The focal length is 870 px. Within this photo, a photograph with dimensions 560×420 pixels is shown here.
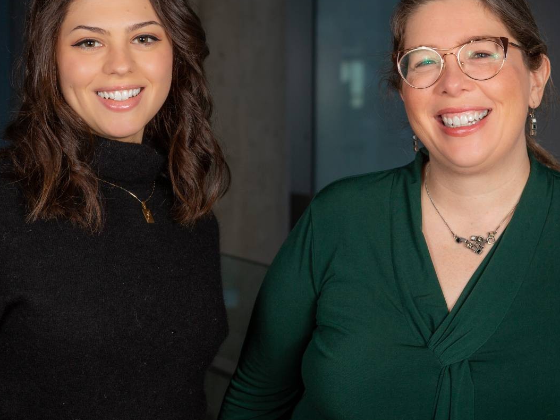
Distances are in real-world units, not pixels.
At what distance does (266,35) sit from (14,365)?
3971mm

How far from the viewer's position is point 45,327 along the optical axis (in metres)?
1.59

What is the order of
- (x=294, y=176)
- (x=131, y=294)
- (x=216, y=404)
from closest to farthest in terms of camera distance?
(x=131, y=294) → (x=216, y=404) → (x=294, y=176)

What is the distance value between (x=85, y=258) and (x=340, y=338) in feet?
1.71

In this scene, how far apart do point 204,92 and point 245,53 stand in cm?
333

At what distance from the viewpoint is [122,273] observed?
5.57ft

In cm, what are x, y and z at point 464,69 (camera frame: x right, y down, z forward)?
(37, -28, 175)

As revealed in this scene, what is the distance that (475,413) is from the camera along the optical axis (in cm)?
161

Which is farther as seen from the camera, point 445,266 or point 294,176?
point 294,176

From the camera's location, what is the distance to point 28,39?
5.86 feet

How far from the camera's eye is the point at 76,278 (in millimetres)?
1633

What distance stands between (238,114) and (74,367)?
3.83m

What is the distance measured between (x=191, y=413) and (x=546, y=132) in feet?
6.65

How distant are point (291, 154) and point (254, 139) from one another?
247 mm

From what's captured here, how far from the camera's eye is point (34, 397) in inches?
62.6

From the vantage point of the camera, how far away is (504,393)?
63.0 inches

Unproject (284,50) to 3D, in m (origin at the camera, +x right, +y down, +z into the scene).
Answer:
(0.03, -0.97, 5.32)

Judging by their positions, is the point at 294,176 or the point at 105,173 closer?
the point at 105,173

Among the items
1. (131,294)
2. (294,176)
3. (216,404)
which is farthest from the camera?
(294,176)

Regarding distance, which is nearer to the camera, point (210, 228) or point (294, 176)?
point (210, 228)

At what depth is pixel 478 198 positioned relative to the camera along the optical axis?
1.81 metres

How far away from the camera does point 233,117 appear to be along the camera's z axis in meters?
5.34

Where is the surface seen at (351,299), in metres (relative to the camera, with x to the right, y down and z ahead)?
(0.14, 0.18, 1.76)
